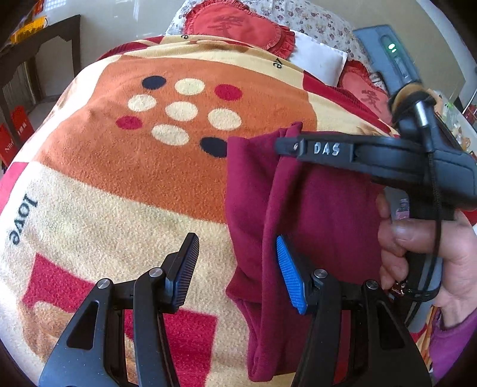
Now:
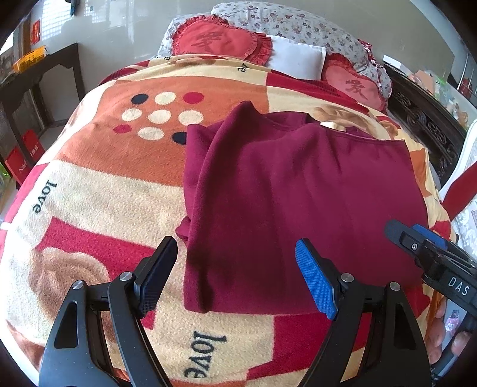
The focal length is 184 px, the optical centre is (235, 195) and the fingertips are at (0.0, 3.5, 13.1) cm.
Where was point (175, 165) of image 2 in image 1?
[209, 189]
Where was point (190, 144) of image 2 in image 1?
[233, 163]
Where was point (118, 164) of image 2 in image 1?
[126, 179]
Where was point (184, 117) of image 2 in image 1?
[216, 117]
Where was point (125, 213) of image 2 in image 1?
[145, 260]
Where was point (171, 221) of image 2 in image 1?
[213, 274]
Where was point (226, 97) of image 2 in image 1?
[271, 100]
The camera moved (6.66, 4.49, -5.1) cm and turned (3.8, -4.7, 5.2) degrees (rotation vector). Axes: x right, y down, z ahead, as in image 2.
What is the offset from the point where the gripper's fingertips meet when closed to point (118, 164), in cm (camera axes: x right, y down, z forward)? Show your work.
In image 1: (126, 179)
Lens distortion: too large to triangulate
Depth ≈ 20.4 cm
Right of the camera ≈ -15.4 cm
Down from the camera ≈ -4.1 cm
Offset = (right, down, depth) - fingertips = (-15.4, -4.1, 20.4) - (0.0, 3.5, 13.1) = (-15.4, -7.6, 7.3) cm
Between the fingers? no
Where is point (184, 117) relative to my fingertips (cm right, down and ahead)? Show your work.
In image 1: (216, 117)
Lens distortion: too large to triangulate
Depth ≈ 26.0 cm
Right of the camera ≈ -8.0 cm
Down from the camera ≈ -12.1 cm
Offset = (right, down, depth) - fingertips = (-8.0, -12.1, 26.0) - (0.0, 3.5, 13.1) = (-8.0, -15.6, 12.9) cm
Between the fingers? no
